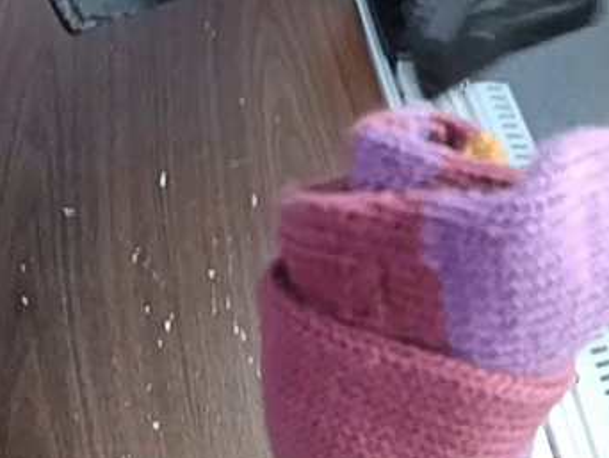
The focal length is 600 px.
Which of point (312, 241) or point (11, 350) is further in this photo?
point (11, 350)

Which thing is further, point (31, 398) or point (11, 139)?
point (11, 139)

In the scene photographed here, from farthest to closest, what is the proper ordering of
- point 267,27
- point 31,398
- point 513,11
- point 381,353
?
point 267,27 → point 31,398 → point 513,11 → point 381,353

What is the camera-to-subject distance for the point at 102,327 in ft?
1.134

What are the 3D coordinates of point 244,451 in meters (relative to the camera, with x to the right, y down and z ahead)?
(-0.036, 0.127, 0.327)

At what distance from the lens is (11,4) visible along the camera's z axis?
0.454 meters

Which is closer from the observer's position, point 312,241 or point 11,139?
point 312,241

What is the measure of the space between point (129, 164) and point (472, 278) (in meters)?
0.378

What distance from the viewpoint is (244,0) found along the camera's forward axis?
51.5 cm

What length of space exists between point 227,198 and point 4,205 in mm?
153

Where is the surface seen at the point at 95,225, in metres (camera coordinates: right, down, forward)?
(-0.137, -0.001, 0.377)

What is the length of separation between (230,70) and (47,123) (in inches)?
5.95

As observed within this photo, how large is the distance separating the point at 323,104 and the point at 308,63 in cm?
4.5

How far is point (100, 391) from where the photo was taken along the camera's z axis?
1.071 ft

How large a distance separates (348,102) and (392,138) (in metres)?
0.421

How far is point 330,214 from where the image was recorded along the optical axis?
6.4 centimetres

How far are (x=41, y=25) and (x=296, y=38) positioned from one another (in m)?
0.221

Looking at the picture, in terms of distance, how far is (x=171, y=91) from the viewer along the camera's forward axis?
1.457ft

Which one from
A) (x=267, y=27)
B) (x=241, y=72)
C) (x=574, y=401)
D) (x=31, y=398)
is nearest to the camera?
(x=31, y=398)

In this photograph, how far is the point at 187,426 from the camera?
328mm

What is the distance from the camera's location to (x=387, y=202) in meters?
0.061

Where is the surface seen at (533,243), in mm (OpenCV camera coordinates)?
(21, 1, 53)

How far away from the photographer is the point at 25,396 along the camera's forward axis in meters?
0.314
